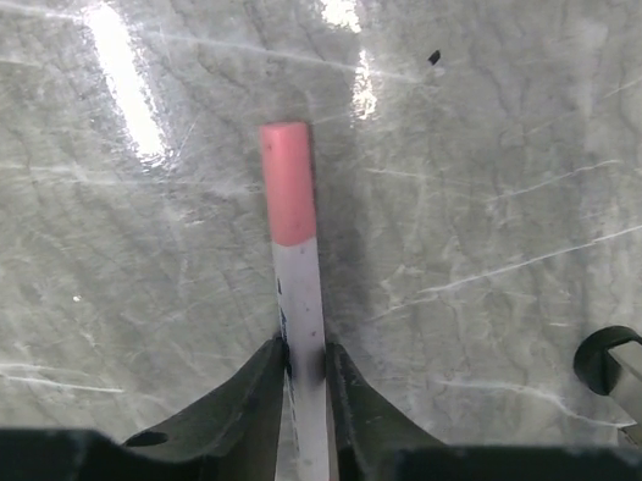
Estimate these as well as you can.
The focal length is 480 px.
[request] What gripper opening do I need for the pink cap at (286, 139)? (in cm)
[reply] roughly 1.2 cm
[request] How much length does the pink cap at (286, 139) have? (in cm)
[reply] roughly 3.1 cm
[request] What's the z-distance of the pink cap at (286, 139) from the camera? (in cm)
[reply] roughly 11.9 cm
